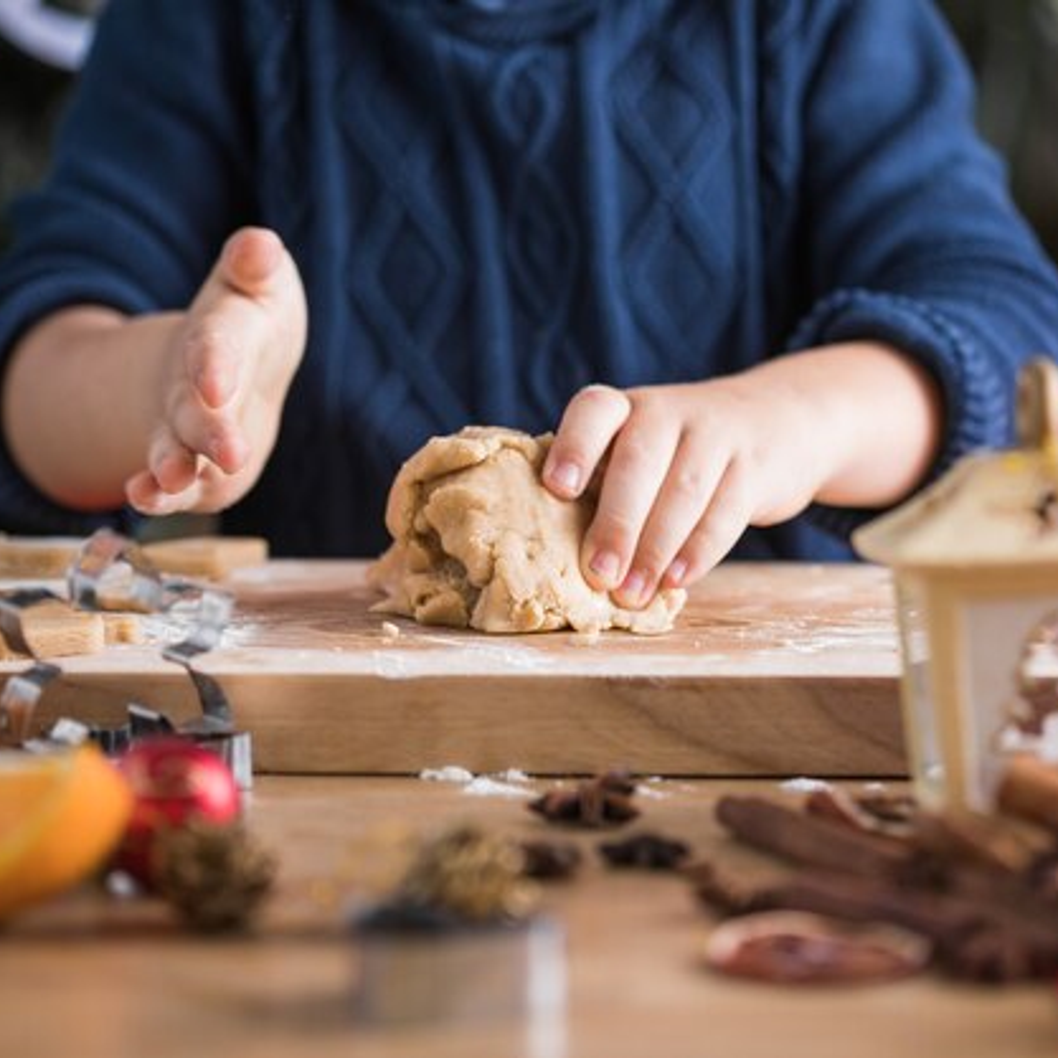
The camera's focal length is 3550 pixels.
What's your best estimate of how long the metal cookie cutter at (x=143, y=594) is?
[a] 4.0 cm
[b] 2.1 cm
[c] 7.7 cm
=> c
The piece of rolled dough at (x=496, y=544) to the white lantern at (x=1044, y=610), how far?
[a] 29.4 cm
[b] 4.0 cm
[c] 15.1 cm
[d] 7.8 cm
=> a
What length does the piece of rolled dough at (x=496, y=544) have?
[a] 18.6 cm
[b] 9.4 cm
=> b
